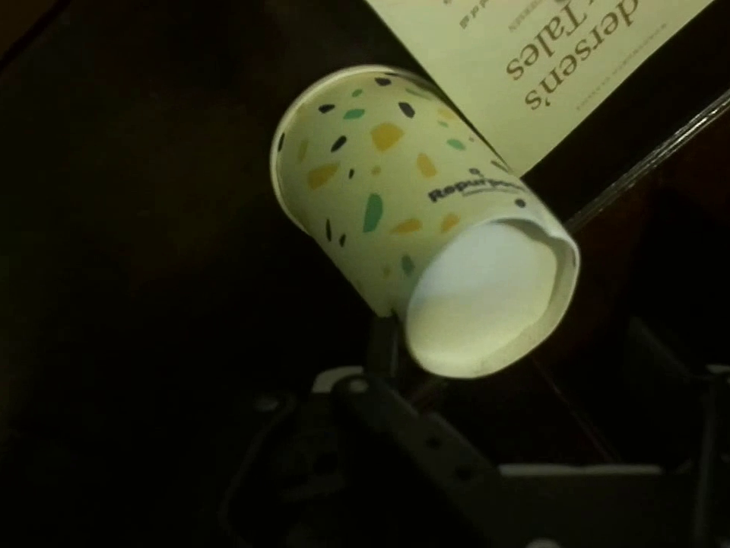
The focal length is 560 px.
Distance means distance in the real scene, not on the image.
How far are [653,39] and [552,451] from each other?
0.630 feet

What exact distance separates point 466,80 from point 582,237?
0.137m

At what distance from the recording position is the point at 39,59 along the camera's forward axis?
19.9 cm

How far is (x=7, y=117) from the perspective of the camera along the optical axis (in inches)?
8.09

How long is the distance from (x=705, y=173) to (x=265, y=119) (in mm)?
257

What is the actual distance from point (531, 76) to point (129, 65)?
155mm

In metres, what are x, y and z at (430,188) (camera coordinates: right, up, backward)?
(0.020, 0.026, -0.170)

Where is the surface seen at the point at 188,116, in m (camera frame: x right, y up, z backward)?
(-0.067, 0.061, -0.221)

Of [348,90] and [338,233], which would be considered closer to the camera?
[338,233]

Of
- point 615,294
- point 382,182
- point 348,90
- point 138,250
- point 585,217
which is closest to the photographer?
point 382,182

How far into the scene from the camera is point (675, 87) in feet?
0.915

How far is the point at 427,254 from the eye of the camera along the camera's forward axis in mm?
158

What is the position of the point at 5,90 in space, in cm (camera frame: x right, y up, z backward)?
(-12.1, 6.2, -20.1)

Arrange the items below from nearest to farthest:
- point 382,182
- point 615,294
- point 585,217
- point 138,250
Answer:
point 382,182 → point 138,250 → point 585,217 → point 615,294

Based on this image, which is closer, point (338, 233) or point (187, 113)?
point (338, 233)

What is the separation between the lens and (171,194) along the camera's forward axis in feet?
0.776

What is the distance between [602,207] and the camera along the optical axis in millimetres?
306

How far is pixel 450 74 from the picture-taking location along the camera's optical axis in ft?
0.723

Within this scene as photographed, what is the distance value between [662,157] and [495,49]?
14.3cm

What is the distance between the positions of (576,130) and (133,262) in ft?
0.718

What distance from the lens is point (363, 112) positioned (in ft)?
0.666

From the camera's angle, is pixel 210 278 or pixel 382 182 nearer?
pixel 382 182

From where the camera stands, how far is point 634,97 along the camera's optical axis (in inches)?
10.81
